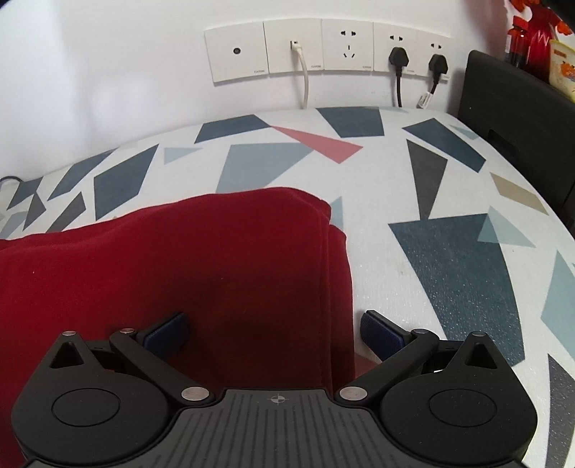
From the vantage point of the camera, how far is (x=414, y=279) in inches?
6.69

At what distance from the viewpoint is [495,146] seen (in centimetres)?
30.1

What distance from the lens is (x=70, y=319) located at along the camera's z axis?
0.139m

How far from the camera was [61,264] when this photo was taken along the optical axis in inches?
6.40

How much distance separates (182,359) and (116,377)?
0.232ft

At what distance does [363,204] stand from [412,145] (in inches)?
5.88

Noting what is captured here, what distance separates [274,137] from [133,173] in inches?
7.54

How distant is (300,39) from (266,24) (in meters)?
0.057

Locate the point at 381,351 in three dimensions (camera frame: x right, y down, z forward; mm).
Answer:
(48, 46, 109)

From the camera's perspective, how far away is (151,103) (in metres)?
0.362

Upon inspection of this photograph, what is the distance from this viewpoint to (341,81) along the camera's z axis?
1.200 ft

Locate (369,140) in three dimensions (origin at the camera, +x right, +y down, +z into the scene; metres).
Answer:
(0.119, -0.136, 0.303)

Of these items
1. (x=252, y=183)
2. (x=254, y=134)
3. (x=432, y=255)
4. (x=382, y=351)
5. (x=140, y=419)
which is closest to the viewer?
(x=140, y=419)

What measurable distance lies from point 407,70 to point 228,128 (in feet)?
1.061

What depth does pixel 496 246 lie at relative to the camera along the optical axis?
178mm

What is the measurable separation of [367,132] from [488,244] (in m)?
0.215

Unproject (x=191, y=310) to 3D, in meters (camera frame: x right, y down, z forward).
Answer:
(-0.044, 0.033, 0.136)

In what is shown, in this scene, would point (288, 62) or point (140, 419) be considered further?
point (288, 62)

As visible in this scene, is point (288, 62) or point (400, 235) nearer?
point (400, 235)

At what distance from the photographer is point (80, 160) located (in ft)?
1.333

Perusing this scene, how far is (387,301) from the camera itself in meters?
0.161

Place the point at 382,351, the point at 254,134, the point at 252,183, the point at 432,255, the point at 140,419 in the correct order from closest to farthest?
1. the point at 140,419
2. the point at 382,351
3. the point at 432,255
4. the point at 252,183
5. the point at 254,134

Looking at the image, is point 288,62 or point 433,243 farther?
point 288,62
